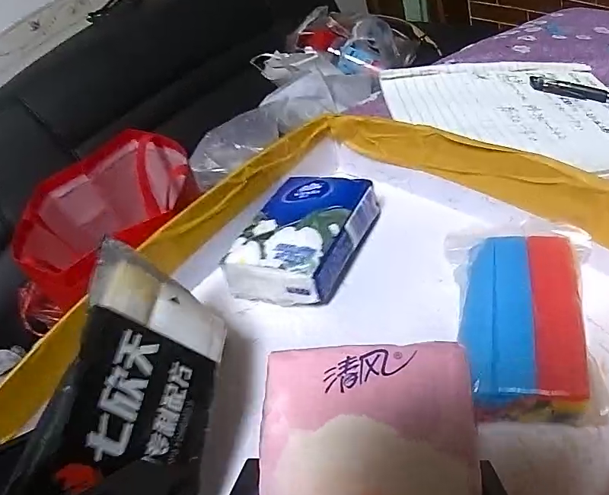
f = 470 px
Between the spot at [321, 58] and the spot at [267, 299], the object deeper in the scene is the spot at [321, 58].
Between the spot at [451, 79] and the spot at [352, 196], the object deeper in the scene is the spot at [451, 79].
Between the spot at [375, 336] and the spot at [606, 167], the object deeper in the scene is the spot at [606, 167].
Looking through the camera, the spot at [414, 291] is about 20.2 cm away.
